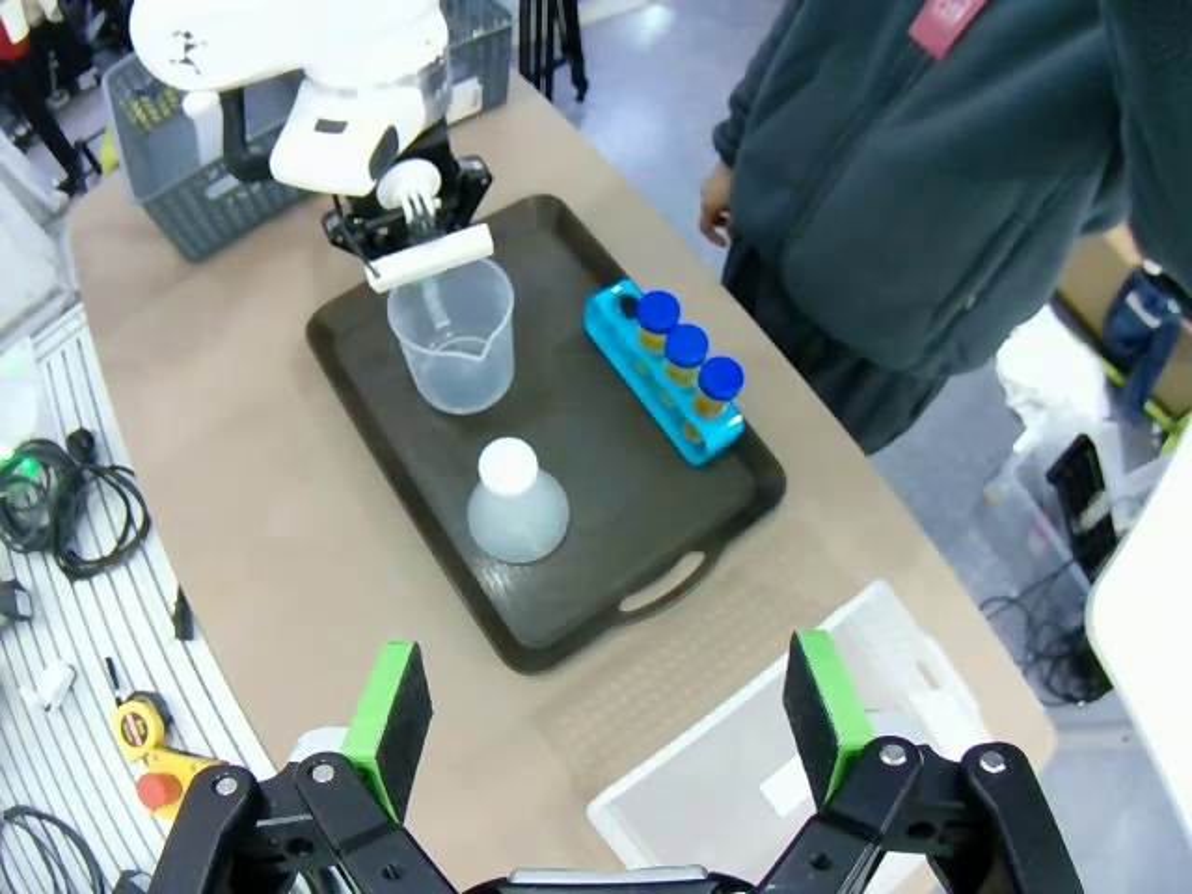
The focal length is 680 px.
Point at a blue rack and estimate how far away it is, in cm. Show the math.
Pixel: (634, 354)
Edges: (599, 294), (724, 449)
Size in the image = sqrt((724 - 599)^2 + (449 - 294)^2) = 199 px
True size: about 17.2 cm
Distance = focal length * true size / size in the image = 680 * 17.2 / 199 = 58.8 cm
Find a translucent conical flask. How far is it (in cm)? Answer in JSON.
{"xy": [518, 501], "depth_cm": 46.2}
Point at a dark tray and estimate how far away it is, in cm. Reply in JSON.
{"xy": [557, 613], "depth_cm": 54.4}
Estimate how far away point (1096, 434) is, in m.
1.425
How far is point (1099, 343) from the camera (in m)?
1.769
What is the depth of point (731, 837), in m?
0.493
